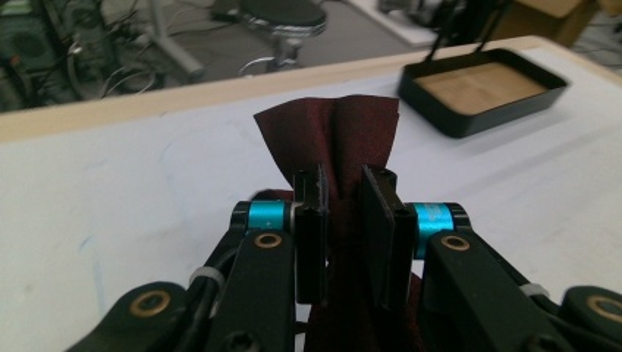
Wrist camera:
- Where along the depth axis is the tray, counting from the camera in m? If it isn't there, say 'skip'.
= 0.30
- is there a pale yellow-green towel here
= nope
